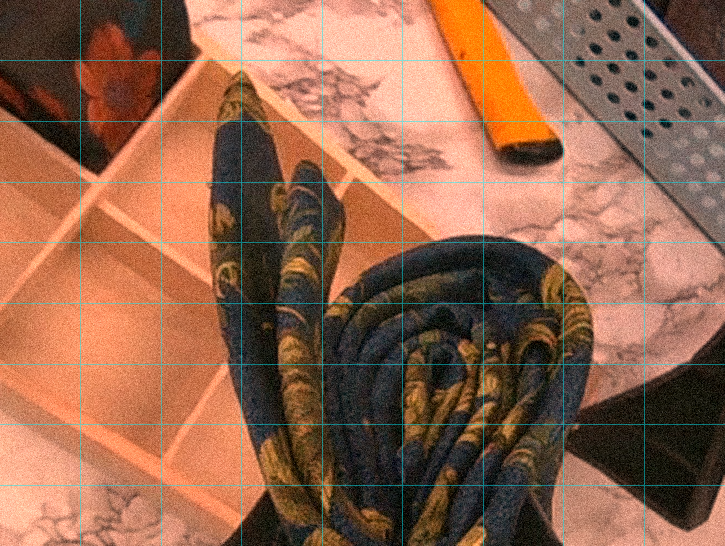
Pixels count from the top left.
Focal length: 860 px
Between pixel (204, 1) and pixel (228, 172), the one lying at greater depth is pixel (204, 1).
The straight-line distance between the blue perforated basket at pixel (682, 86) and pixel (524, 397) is 0.397 meters.
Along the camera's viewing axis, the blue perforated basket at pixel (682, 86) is 0.466 meters out.
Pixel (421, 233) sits 0.398 meters from the camera.
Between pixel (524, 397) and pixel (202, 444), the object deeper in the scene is pixel (202, 444).
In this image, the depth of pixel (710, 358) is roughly 0.308 meters.
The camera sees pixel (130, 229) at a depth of 0.353 meters.
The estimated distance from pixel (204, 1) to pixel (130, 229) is 0.139 meters.
